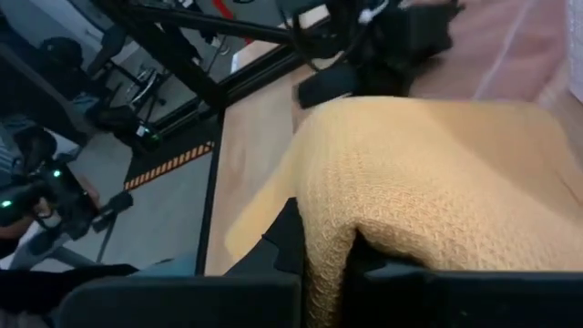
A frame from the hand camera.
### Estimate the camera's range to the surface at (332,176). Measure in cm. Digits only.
10

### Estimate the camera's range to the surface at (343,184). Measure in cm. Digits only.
9

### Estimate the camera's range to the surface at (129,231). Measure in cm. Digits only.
203

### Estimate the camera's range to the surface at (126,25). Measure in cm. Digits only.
46

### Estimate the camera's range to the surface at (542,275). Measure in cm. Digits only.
4

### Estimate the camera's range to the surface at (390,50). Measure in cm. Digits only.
29

